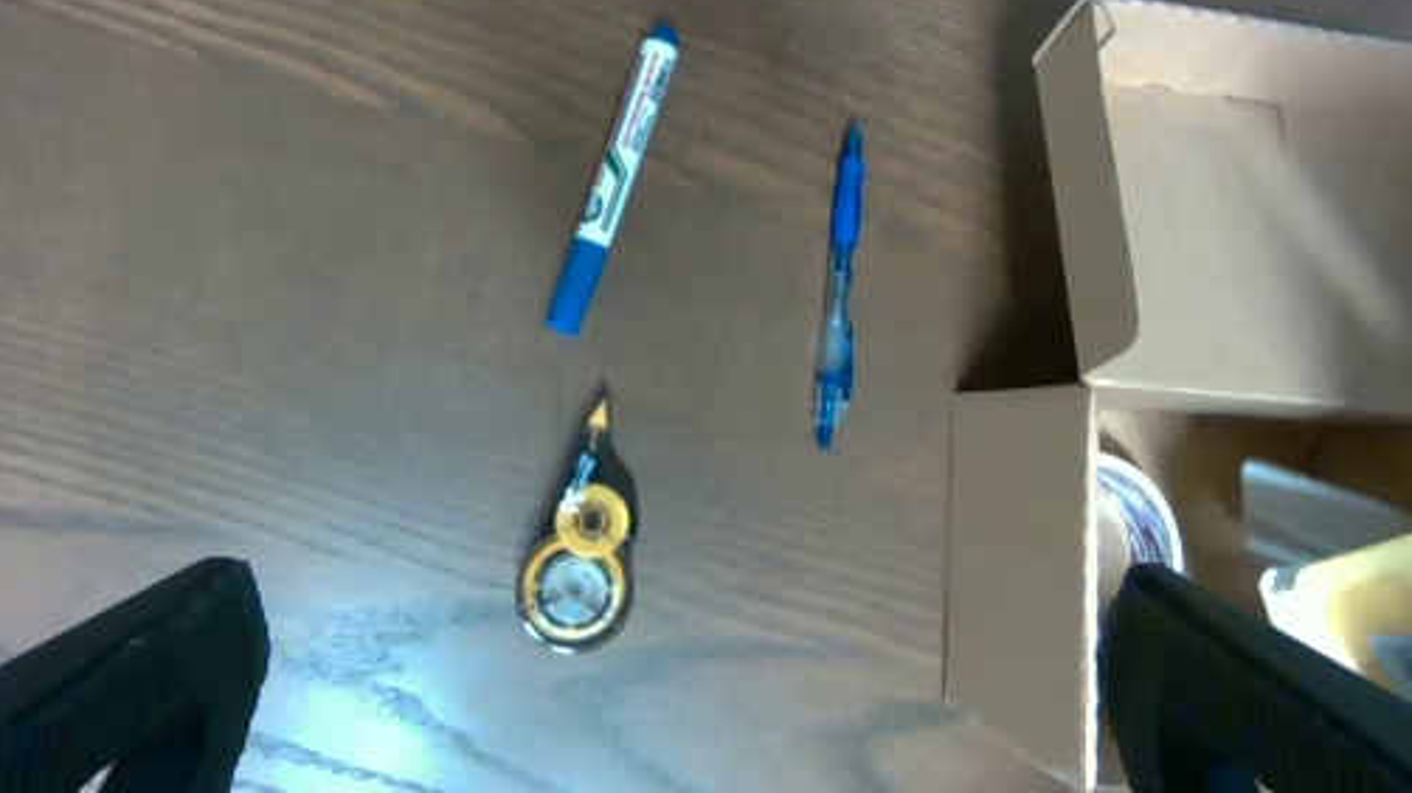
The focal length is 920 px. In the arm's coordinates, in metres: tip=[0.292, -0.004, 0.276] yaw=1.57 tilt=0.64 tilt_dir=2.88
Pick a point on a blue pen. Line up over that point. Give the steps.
Blue pen: at (833, 372)
Going straight down, the gripper lands at: (537, 476)
Error right in the picture ≈ 0.126 m
Error up in the picture ≈ 0.045 m
Picture right, in the arm's axes = (cos(yaw), sin(yaw)) = (cos(1.57), sin(1.57)) = (0.001, 1.000)
Picture up, in the arm's axes = (-sin(yaw), cos(yaw)) = (-1.000, 0.001)
Move = error right × picture right + error up × picture up = 0.126 × (0.001, 1.000) + 0.045 × (-1.000, 0.001) = (-0.045, 0.126) m
Goal = tip + move = (0.292, -0.004) + (-0.045, 0.126) = (0.247, 0.122) m
Length of the move = √((-0.045)² + 0.126²) = 0.134 m
Lined up before moving (within 0.02 m)? 0.134 ≥ 0.02, so no
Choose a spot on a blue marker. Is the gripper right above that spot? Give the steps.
Blue marker: at (586, 260)
Going straight down, the gripper lands at: (537, 476)
Error right in the picture ≈ 0.017 m
Error up in the picture ≈ 0.088 m
Picture right, in the arm's axes = (cos(yaw), sin(yaw)) = (cos(1.57), sin(1.57)) = (0.001, 1.000)
Picture up, in the arm's axes = (-sin(yaw), cos(yaw)) = (-1.000, 0.001)
Move = error right × picture right + error up × picture up = 0.017 × (0.001, 1.000) + 0.088 × (-1.000, 0.001) = (-0.088, 0.017) m
Goal = tip + move = (0.292, -0.004) + (-0.088, 0.017) = (0.204, 0.013) m
Length of the move = √((-0.088)² + 0.017²) = 0.090 m
Lined up (within 0.02 m)? 0.090 ≥ 0.02, so no
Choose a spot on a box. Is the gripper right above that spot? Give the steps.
Box: at (1309, 175)
Going straight down, the gripper lands at: (537, 476)
Error right in the picture ≈ 0.288 m
Error up in the picture ≈ 0.119 m
Picture right, in the arm's axes = (cos(yaw), sin(yaw)) = (cos(1.57), sin(1.57)) = (0.001, 1.000)
Picture up, in the arm's axes = (-sin(yaw), cos(yaw)) = (-1.000, 0.001)
Move = error right × picture right + error up × picture up = 0.288 × (0.001, 1.000) + 0.119 × (-1.000, 0.001) = (-0.119, 0.288) m
Goal = tip + move = (0.292, -0.004) + (-0.119, 0.288) = (0.173, 0.284) m
Length of the move = √((-0.119)² + 0.288²) = 0.312 m
Lined up (within 0.02 m)? 0.312 ≥ 0.02, so no
